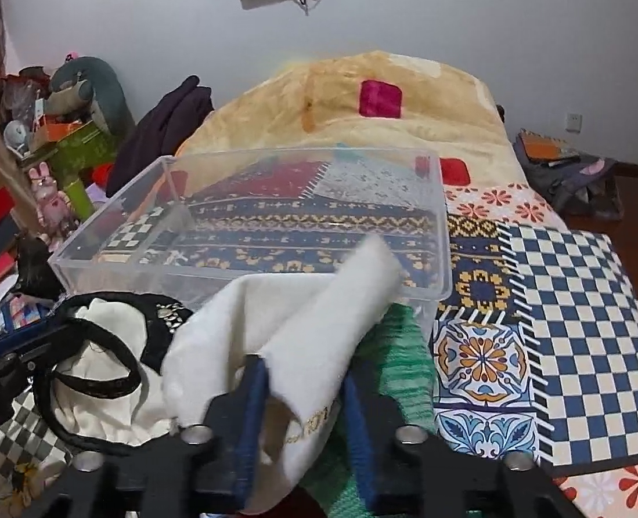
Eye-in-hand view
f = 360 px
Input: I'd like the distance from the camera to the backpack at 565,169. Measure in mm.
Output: 1074 mm
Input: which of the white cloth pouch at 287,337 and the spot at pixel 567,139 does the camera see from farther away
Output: The spot at pixel 567,139
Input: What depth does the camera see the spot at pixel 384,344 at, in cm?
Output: 12.7 cm
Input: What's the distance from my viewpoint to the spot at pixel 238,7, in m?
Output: 1.242 m
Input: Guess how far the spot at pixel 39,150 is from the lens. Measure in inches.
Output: 48.8 in
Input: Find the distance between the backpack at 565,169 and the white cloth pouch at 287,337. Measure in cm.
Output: 138.4 cm
